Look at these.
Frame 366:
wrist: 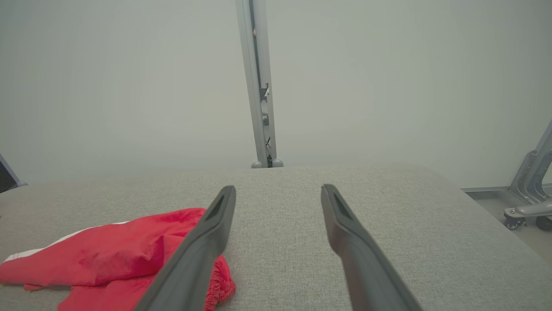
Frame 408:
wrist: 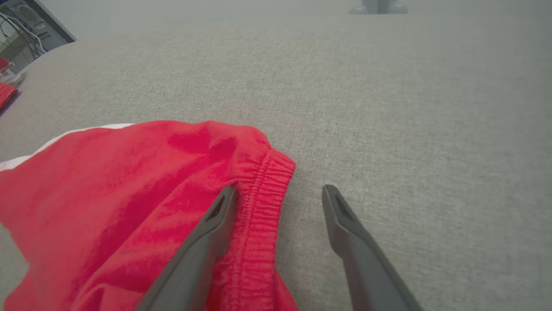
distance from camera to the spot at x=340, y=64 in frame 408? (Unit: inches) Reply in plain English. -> 6.6 in, roughly.
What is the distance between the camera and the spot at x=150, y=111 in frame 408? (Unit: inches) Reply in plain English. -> I'd say 7.4 in.
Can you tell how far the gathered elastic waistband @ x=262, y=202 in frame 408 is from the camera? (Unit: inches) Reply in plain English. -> 4.0 in from the camera.
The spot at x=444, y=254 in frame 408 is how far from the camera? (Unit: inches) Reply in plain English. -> Somewhere near 3.6 in.
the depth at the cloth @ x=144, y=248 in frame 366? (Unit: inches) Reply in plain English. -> About 7.9 in from the camera.
